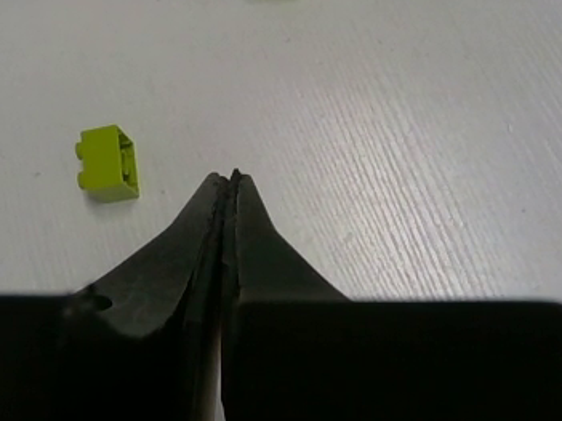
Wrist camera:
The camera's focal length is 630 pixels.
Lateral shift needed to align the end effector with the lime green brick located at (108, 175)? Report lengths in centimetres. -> left 6.8 centimetres
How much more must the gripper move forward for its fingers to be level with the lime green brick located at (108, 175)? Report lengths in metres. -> approx. 0.093 metres
